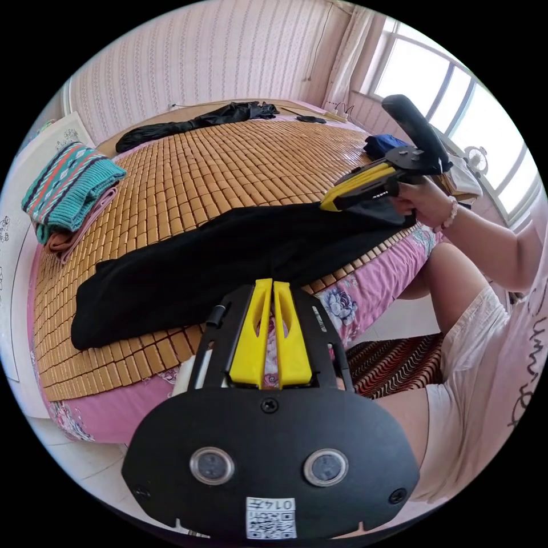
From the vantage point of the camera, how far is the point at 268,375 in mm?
202

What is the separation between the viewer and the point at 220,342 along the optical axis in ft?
0.24

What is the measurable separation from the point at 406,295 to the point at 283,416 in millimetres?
811

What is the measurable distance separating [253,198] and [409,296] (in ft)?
2.45

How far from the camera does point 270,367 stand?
8.04 inches

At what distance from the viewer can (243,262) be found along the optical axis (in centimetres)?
23.7

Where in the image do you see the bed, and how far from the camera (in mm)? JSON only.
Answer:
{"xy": [188, 182], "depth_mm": 323}

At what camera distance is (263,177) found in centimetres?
35.8

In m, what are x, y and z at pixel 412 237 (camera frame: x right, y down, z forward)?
(0.404, -0.123, 0.363)

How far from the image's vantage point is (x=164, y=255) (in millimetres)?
212

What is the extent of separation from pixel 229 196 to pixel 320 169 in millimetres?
313

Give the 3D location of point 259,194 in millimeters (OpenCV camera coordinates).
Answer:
(-36, -187, 324)

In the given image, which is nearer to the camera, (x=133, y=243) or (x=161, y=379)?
(x=161, y=379)

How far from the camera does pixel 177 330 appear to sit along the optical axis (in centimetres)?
19.8

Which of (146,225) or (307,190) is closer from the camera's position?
(146,225)

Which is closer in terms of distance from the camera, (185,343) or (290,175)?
(185,343)

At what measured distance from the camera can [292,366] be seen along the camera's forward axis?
0.06 meters

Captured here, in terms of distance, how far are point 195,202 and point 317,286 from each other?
30.0cm

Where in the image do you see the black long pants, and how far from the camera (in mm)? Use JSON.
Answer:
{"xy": [228, 257], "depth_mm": 239}
